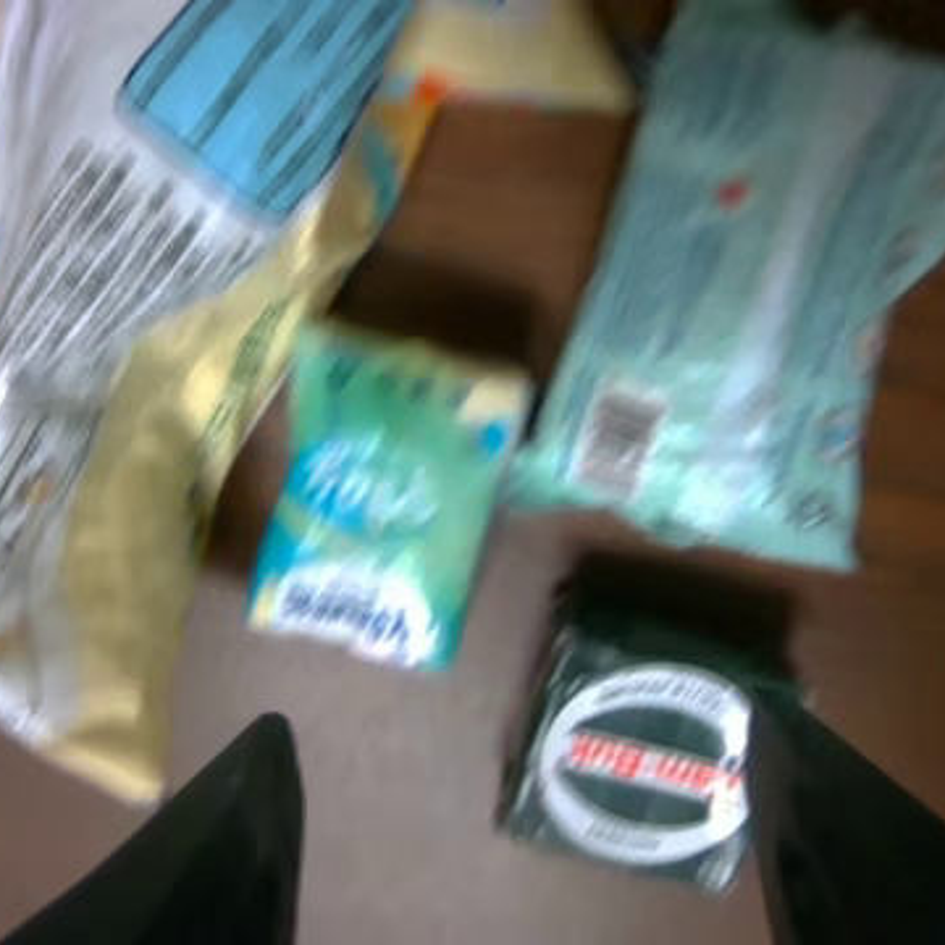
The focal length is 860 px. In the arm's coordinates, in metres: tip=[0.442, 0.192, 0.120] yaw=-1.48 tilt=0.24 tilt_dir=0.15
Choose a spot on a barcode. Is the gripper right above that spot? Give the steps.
Barcode: at (623, 421)
Spot straight below the gripper: (511, 513)
Offset right in the image: about 0.025 m
Offset up in the image: about 0.028 m
Image right, in the arm's axes = (cos(yaw), sin(yaw)) = (cos(-1.48), sin(-1.48)) = (0.091, -0.996)
Image up, in the arm's axes = (-sin(yaw), cos(yaw)) = (0.996, 0.091)
Move = offset right * image right + offset up * image up = 0.025 * (0.091, -0.996) + 0.028 * (0.996, 0.091) = (0.030, -0.022) m
Target = tip + move = (0.442, 0.192) + (0.030, -0.022) = (0.472, 0.170) m
Length of the move = sqrt(0.030^2 + (-0.022)^2) = 0.037 m
Lined up (within 0.02 m)? 0.037 >= 0.02, so no
